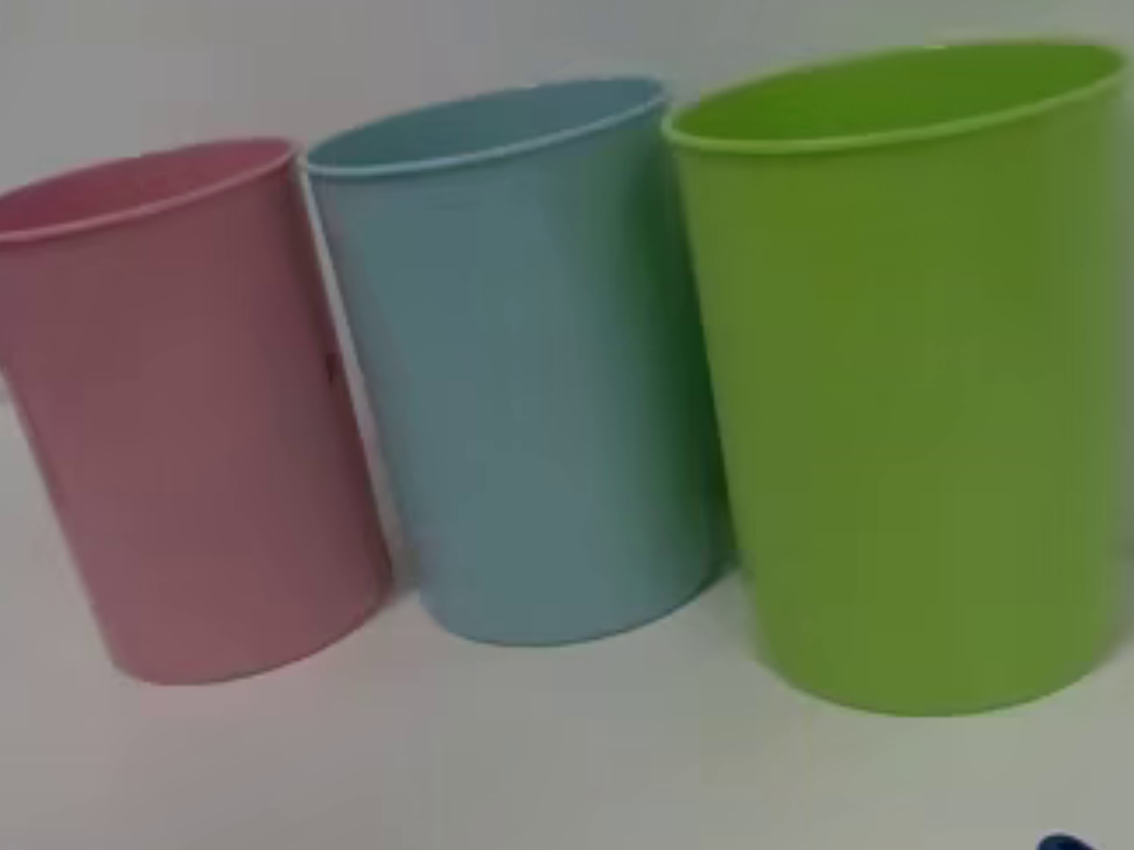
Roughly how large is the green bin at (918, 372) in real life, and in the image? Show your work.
Actual size ~ 25.3 cm
Edge pixels: (896, 50), (896, 715)
Size in the image = 715 - 50 = 665 px
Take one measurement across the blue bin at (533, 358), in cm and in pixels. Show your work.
Actual size ~ 25.4 cm
Edge pixels: (481, 96), (563, 646)
Size in the image = sqrt((563 - 481)**2 + (646 - 96)**2) = 556 px
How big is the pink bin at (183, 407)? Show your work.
Actual size ~ 27.3 cm
Edge pixels: (113, 163), (235, 677)
Size in the image = sqrt((235 - 113)**2 + (677 - 163)**2) = 528 px
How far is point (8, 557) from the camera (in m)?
0.83
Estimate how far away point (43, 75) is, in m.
0.85
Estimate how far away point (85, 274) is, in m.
0.56
